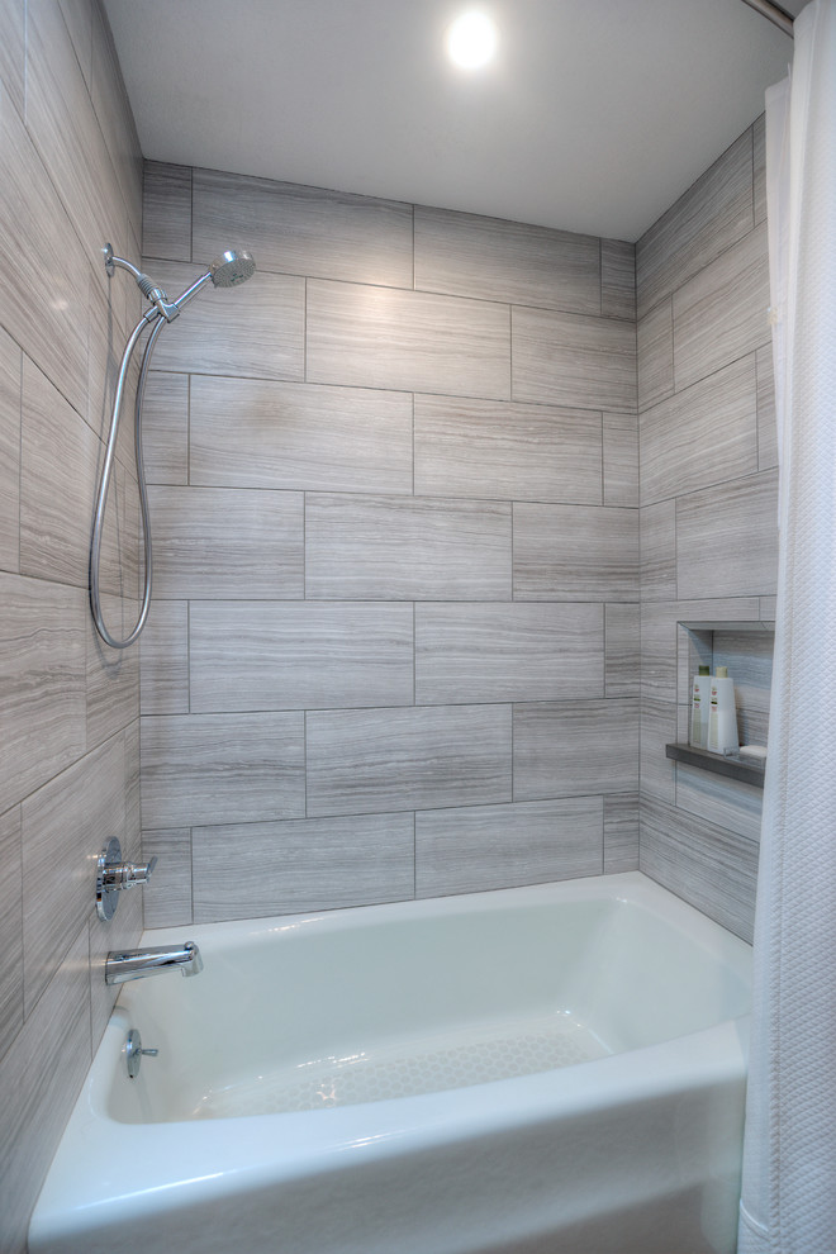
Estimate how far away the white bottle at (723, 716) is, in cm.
169.1
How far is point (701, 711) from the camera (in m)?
1.784
